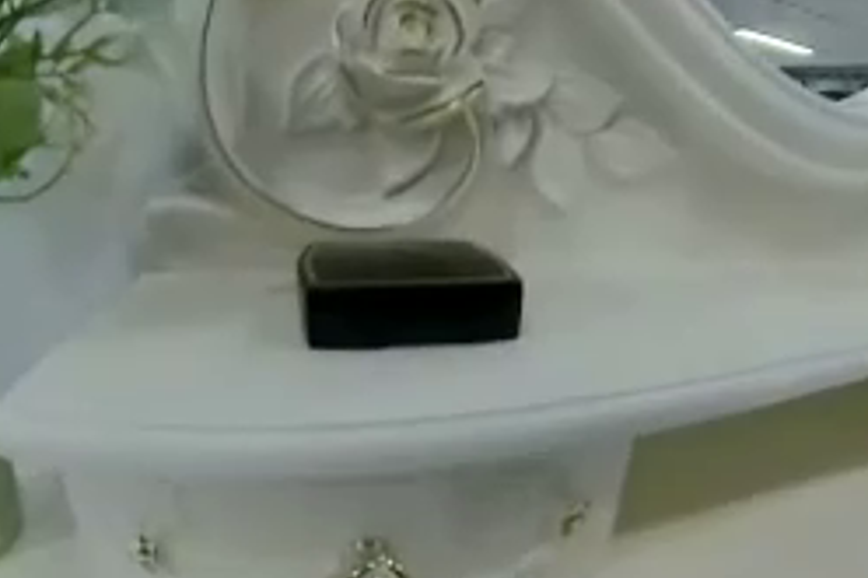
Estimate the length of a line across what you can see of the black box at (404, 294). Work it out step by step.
Actual span ≈ 6.4 cm
Edges: (299, 294), (523, 294)
Span in pixels = 523 - 299 = 224 px
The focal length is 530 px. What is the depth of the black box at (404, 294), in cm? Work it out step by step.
Distance = focal length × actual span / span in pixels = 530 × 6.4 / 224 = 15.1 cm
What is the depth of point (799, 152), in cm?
23.8
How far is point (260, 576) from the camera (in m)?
0.14
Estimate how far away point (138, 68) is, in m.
0.18
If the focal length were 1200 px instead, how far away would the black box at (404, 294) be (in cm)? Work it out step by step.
Distance = focal length × actual span / span in pixels = 1200 × 6.4 / 224 = 34.3 cm
